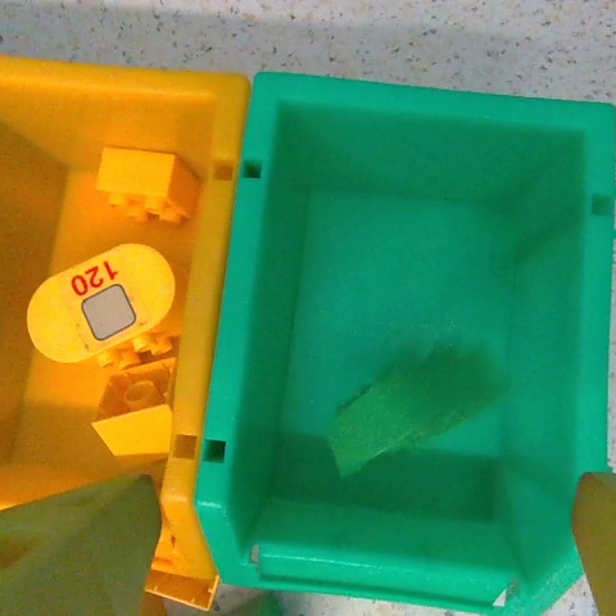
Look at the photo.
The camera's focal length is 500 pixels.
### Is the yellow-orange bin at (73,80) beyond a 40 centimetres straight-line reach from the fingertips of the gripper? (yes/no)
no

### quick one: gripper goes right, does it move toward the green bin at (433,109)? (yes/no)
yes

